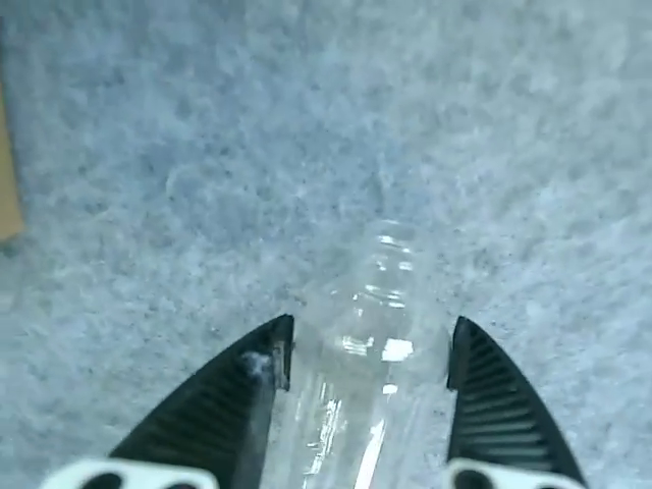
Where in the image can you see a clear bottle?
[382,306]

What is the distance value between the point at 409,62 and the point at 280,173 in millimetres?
43

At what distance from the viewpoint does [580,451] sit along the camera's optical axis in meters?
0.166

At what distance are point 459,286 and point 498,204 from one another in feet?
0.090

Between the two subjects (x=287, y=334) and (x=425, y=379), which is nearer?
(x=287, y=334)

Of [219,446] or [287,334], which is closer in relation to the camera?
[219,446]

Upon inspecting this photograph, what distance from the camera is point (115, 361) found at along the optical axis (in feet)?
0.512

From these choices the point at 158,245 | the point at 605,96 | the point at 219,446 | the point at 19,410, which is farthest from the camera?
the point at 19,410

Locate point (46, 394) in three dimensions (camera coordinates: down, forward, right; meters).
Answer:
(0.053, 0.164, -0.104)

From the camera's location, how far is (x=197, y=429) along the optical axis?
87 millimetres

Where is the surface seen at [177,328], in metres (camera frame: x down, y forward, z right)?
(0.027, 0.149, -0.052)

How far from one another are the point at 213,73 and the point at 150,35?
0.017 metres

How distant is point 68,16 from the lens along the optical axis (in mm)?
111

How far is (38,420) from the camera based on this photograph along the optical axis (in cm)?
17.0

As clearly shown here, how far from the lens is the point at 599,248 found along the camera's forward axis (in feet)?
0.431

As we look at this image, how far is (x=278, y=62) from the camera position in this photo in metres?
0.113

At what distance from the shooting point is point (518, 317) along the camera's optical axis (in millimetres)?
143

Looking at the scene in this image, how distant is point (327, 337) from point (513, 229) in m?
0.063
